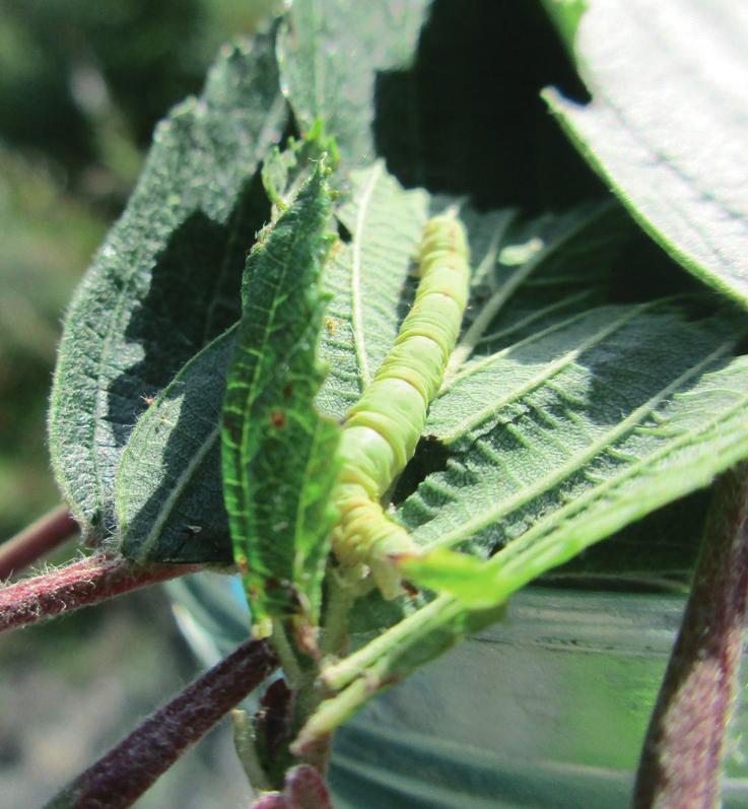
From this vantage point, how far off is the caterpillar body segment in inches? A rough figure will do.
3
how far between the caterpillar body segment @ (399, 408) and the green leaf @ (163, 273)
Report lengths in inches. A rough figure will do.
1
